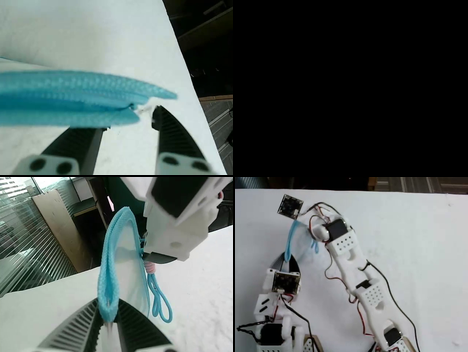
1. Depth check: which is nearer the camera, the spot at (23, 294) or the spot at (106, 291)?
the spot at (106, 291)
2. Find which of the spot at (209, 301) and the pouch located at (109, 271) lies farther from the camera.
the spot at (209, 301)
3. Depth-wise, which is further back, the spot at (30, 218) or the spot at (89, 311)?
the spot at (30, 218)
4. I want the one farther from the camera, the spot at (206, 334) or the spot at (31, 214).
the spot at (31, 214)
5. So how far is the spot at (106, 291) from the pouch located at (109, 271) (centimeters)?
approx. 1.5 cm
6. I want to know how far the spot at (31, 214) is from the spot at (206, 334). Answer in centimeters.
approx. 120.9 cm
